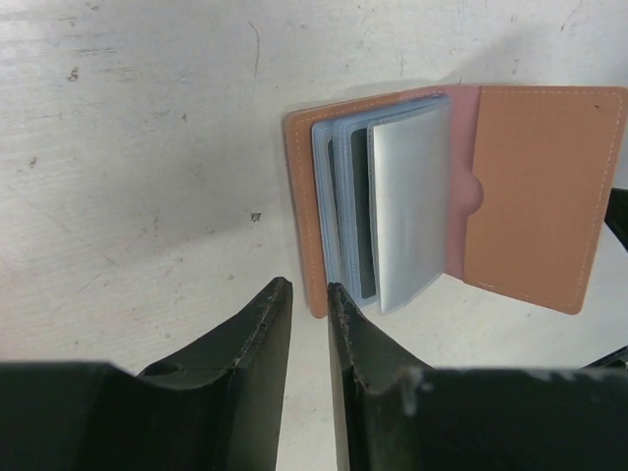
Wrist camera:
> what is distance between the spot at (x=32, y=323) and the spot at (x=147, y=135)
a) 6.0 centimeters
b) 8.9 centimeters
b)
> I'm trying to figure out if the spot at (x=32, y=323) or the spot at (x=80, y=378) is closer to the camera. Which?
a) the spot at (x=32, y=323)
b) the spot at (x=80, y=378)
b)
> Looking at this photo, is the spot at (x=33, y=254) farther from the camera than the spot at (x=447, y=129)?
a) No
b) Yes
a)
